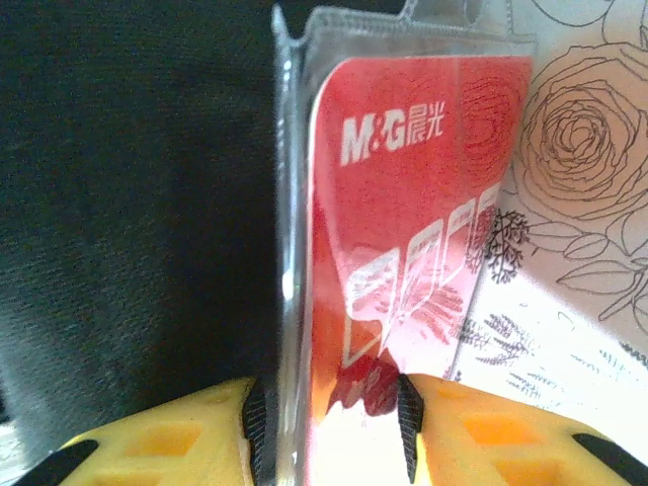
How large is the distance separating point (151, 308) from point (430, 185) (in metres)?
0.06

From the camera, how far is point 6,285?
0.199ft

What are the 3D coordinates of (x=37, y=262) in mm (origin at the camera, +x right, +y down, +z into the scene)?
(-45, 3, 61)

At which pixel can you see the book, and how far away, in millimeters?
(405, 203), 75 millimeters

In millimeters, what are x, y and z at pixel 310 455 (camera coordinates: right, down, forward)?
(-3, 44, 81)

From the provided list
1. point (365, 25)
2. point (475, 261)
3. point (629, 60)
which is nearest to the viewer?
point (365, 25)

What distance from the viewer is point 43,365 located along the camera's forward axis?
0.07 metres

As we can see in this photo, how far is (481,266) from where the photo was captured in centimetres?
12.2

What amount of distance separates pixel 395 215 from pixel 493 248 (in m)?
0.06

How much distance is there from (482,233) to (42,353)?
0.10 m

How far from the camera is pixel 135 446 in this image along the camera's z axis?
6.2 centimetres

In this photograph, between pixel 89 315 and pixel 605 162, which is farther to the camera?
pixel 605 162

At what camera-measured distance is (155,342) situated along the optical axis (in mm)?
73

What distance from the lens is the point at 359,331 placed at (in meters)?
0.08

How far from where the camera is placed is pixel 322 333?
0.07 meters

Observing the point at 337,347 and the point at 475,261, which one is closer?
the point at 337,347

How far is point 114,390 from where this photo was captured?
0.07 m
